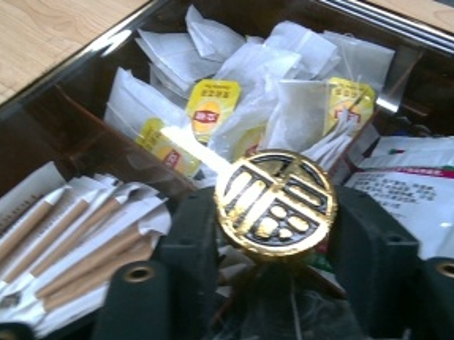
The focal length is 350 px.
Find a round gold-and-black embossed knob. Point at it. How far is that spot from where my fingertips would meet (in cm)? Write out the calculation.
Where the fingertips would meet: pixel (271, 209), depth ~ 11.2 cm
Round gold-and-black embossed knob: pixel (276, 203), depth ~ 9.1 cm
Ahead = object depth - fingertip depth = 9.1 - 11.2 = -2.1 cm
Right of the fingertips ~ -0.1 cm
Down from the fingertips ~ -0.3 cm
Straight-line distance = sqrt(ahead**2 + right**2 + down**2) = sqrt((-2.1)**2 + (-0.1)**2 + (-0.3)**2) = 2.1 cm
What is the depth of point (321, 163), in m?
0.137
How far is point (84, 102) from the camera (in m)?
0.165
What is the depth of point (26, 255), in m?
0.140
